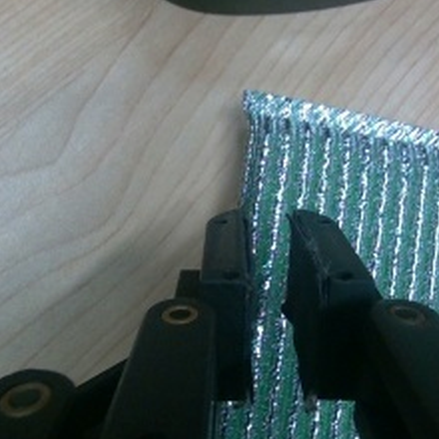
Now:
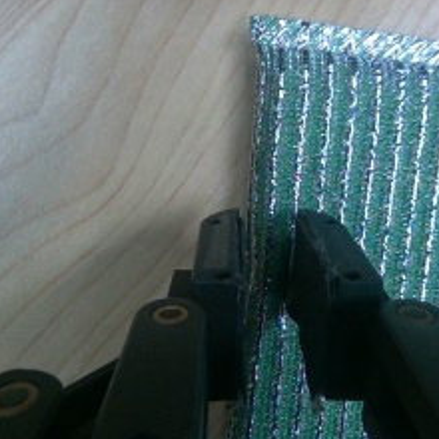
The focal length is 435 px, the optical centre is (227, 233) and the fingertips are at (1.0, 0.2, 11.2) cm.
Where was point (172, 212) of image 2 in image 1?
[163, 252]
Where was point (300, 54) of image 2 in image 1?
[283, 122]
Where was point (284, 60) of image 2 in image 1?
[269, 126]
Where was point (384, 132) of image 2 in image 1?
[351, 189]
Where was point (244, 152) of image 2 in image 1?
[230, 202]
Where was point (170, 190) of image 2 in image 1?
[163, 233]
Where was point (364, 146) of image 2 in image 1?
[334, 199]
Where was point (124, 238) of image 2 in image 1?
[119, 272]
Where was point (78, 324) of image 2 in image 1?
[69, 349]
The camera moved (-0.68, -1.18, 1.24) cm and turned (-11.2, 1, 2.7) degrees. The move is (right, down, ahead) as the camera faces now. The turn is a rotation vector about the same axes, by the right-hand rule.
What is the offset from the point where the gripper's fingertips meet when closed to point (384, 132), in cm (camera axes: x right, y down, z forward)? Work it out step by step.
In image 1: (351, 189)
Lens distortion: small
With the camera's turn undone = (351, 189) rotated by (11.2, -1, -2.7) degrees = (343, 95)
Parallax in x = 343 - 384 = -41 px
Pixels from centre = 343 - 227 = 116 px
Depth = (focal length * move right - pixels from centre * move ahead) / parallax = (435 * (-0.68) - 116 * 1.24) / (-41) = (-295.8 - 143.84) / (-41) = -439.64 / (-41) = 10.7 cm
Right of the camera = (x - centre x) * depth / focal length = (384 - 227) * 10.7 / 435 = 3.9 cm
Down from the camera = (y - centre y) * depth / focal length = (132 - 233) * 10.7 / 435 = -2.5 cm
Offset = (right, down, depth) - fingertips = (3.9, -2.5, 10.7) - (1.0, 0.2, 11.2) = (2.9, -2.7, -0.5) cm
Between the fingers? no
